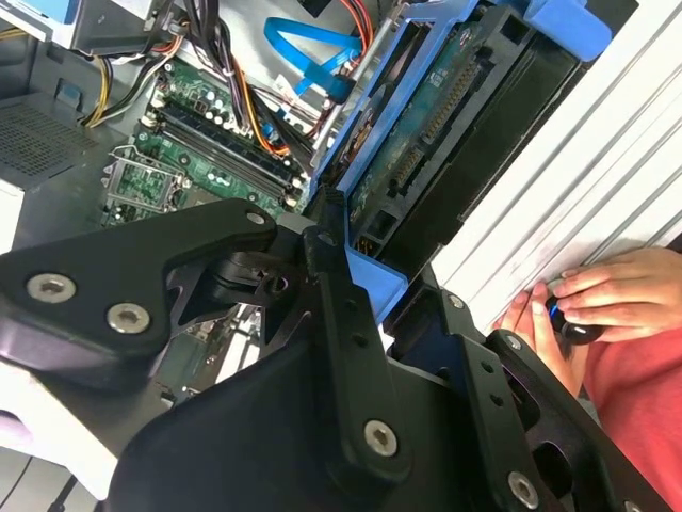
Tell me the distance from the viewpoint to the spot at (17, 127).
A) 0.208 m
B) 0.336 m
B) 0.336 m
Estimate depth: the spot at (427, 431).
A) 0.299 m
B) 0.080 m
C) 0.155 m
B) 0.080 m
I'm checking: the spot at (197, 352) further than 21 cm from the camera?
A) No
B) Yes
B) Yes
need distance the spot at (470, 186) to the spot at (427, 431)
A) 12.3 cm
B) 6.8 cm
B) 6.8 cm
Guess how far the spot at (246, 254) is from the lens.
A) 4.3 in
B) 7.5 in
A) 4.3 in
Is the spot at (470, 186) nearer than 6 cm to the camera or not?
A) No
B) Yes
A) No
